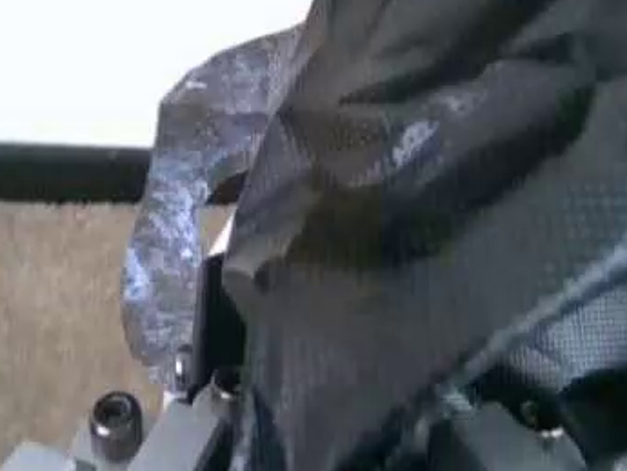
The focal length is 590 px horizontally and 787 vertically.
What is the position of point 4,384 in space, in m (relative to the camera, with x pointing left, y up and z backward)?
(0.241, -0.088, -0.432)

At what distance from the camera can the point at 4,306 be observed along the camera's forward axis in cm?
46.0

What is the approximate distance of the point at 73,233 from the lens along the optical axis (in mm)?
518

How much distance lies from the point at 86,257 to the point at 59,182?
57mm

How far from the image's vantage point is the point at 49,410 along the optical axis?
43.9 cm

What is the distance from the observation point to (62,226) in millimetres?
516

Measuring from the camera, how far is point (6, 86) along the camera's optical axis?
0.438 metres

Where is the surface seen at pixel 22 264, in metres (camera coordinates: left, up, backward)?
(0.252, -0.019, -0.483)

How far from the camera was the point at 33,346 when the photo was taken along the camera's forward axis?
1.496ft

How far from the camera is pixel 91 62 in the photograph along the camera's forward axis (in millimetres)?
453

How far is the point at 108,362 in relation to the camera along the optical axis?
1.569 ft

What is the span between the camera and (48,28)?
0.418 meters

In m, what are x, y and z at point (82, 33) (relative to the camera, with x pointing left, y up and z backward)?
(0.176, 0.115, -0.432)
